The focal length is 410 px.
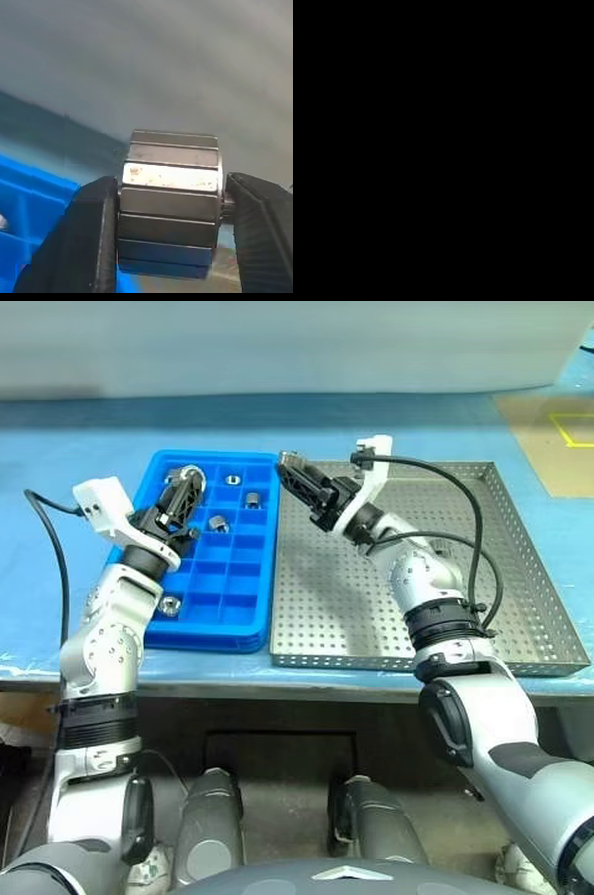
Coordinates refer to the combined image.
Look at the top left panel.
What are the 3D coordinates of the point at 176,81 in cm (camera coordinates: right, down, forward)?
(5.1, -11.0, 69.0)

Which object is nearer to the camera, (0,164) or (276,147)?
(0,164)

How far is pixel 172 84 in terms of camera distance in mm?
691

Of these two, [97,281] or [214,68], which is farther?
[214,68]

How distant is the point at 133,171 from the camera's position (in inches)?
3.58

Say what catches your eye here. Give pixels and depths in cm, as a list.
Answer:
- roller (169, 204): 8.8 cm

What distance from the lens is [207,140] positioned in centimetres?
9.8

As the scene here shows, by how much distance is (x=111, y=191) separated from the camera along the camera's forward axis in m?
0.087

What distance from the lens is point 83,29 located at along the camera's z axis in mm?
587

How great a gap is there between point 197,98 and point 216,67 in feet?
0.212

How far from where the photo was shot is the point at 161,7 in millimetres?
615

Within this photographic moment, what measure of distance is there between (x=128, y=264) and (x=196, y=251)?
0.055ft

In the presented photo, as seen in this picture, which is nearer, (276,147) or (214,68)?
(214,68)

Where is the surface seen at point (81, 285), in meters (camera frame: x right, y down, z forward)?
(-0.010, 0.021, 0.060)

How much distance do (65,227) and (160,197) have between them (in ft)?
0.077

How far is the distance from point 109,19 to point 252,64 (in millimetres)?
284

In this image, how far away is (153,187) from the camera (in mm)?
88

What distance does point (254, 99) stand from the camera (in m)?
0.776
